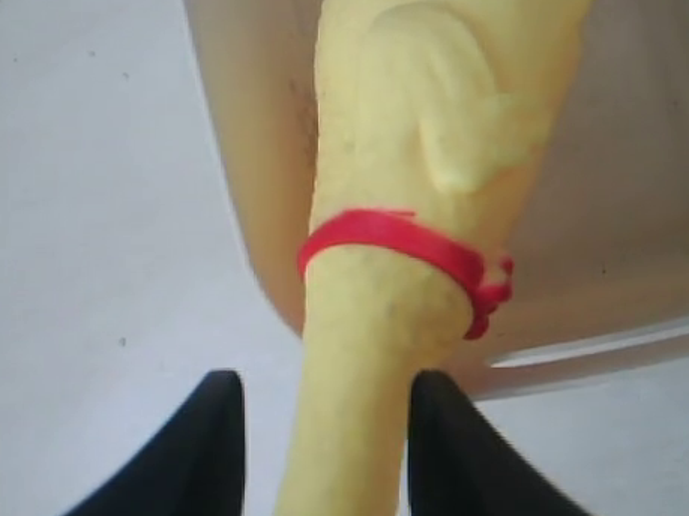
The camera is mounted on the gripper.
(1) I'm aiming for the rubber chicken @ (454, 11): left or right from here? Reply in plain English.
Solution: Right.
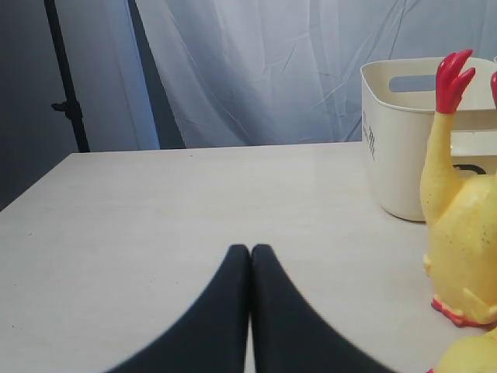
(2) I'm aiming for the rubber chicken @ (460, 206): left or right from here? Reply in plain English.
Solution: Right.
